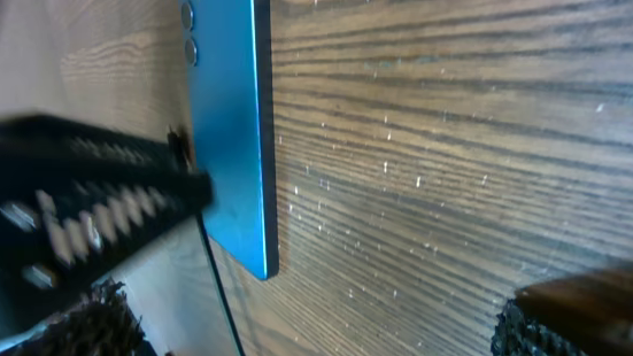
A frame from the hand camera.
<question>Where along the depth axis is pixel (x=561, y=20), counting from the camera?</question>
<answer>7.4cm</answer>
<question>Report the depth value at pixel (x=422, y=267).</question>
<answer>11.7cm</answer>
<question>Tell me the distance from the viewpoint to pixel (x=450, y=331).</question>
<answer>11.4cm</answer>
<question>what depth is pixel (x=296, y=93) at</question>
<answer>14.6cm</answer>
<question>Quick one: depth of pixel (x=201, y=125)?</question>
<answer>21.0cm</answer>
